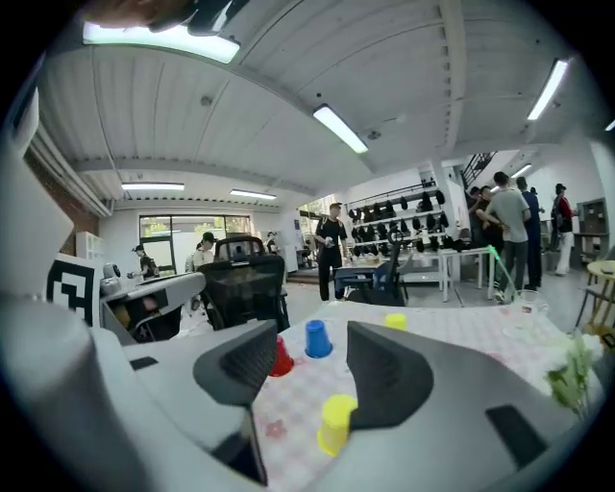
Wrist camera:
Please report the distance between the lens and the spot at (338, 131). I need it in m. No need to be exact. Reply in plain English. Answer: Seen from the camera, the spot at (338, 131) lies at a depth of 1.57 meters.
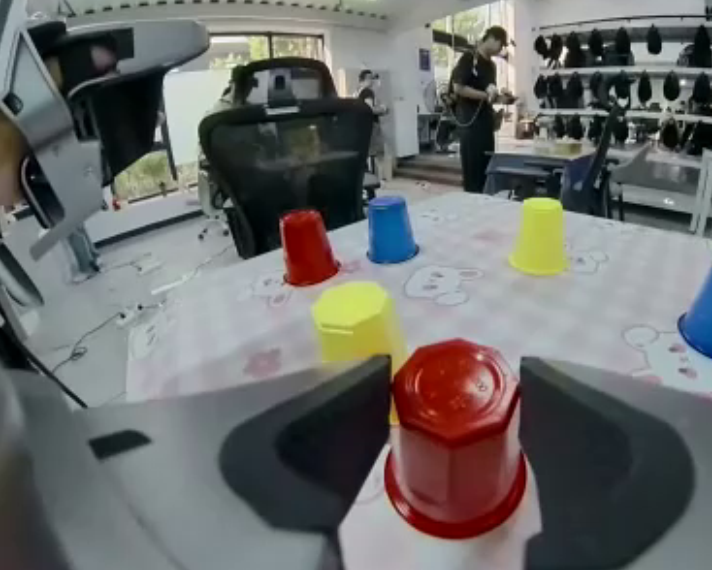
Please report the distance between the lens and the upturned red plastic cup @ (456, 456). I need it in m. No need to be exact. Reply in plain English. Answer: Seen from the camera, the upturned red plastic cup @ (456, 456) lies at a depth of 0.09 meters.
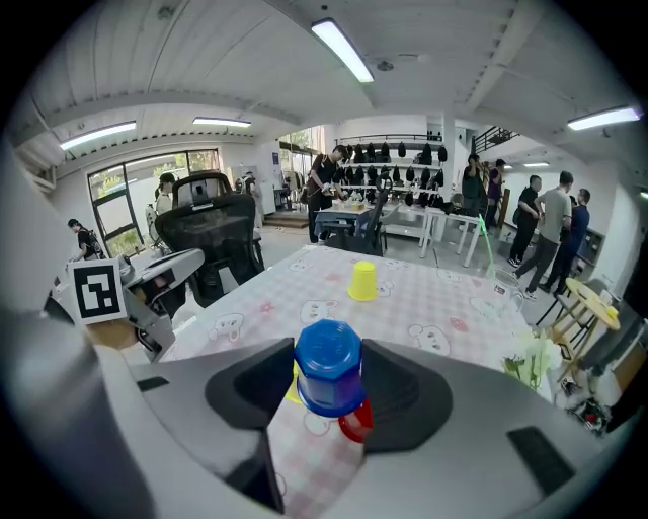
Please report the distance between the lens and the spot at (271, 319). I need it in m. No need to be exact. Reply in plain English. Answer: Seen from the camera, the spot at (271, 319) lies at a depth of 0.31 meters.
